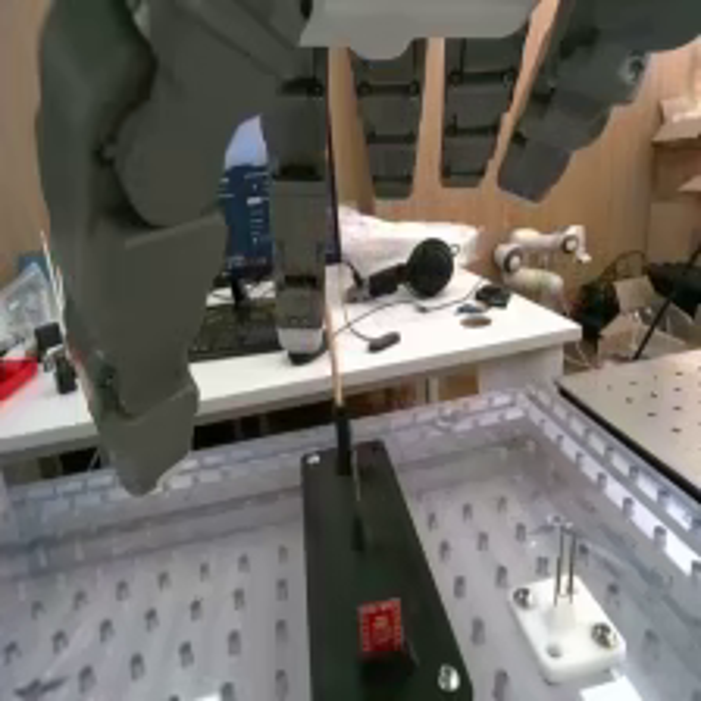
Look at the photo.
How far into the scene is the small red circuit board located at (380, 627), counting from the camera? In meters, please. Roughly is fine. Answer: Looks like 0.19 m.
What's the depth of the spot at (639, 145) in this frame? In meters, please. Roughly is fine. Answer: 2.80 m or so.
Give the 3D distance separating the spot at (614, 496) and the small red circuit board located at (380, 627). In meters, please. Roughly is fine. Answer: approx 0.18 m
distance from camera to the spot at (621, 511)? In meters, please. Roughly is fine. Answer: 0.27 m, roughly.
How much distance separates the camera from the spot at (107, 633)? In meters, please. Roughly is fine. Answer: Maybe 0.23 m.
